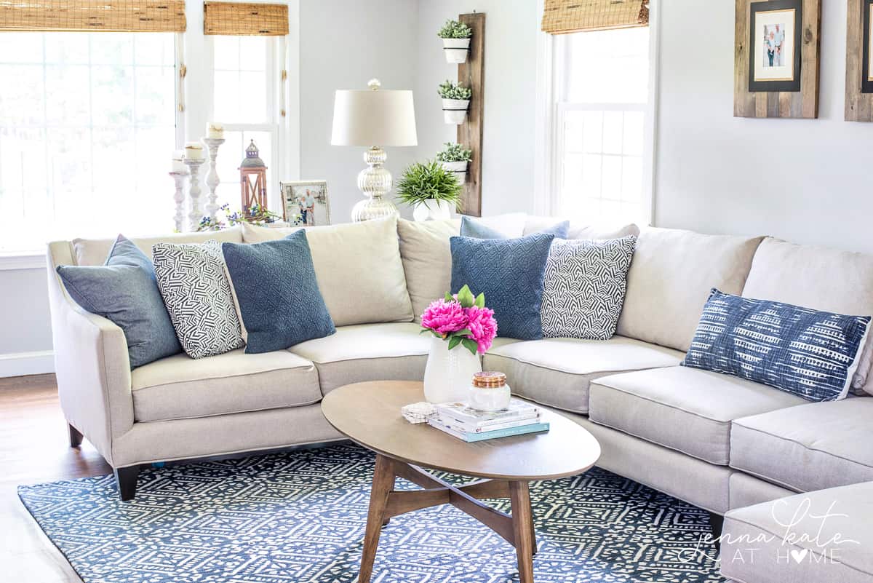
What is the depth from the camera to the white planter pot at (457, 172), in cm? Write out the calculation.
Opposite edges: (442, 165), (468, 165)
Actual size across the view ≈ 16.4 cm
Apparent size = 468 − 442 = 26 px
Focal length ≈ 990 px
Depth = focal length × actual size ÷ apparent size = 990 × 16.4 ÷ 26 = 624.5 cm
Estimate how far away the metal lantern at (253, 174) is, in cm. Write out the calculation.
Opposite edges: (250, 139), (254, 215)
Actual size across the view ≈ 40.3 cm
Apparent size = √((254 − 250)² + (215 − 139)²) = 76 px
Depth = focal length × actual size ÷ apparent size = 990 × 40.3 ÷ 76 = 525.0 cm
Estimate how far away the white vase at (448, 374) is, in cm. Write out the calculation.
Opposite edges: (438, 337), (438, 403)
Actual size across the view ≈ 21.6 cm
Apparent size = 403 − 337 = 66 px
Depth = focal length × actual size ÷ apparent size = 990 × 21.6 ÷ 66 = 324.0 cm
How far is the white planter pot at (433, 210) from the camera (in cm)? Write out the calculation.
Opposite edges: (412, 211), (455, 207)
Actual size across the view ≈ 24.0 cm
Apparent size = √((455 − 412)² + (211 − 207)²) = 43 px
Depth = focal length × actual size ÷ apparent size = 990 × 24.0 ÷ 43 = 552.6 cm
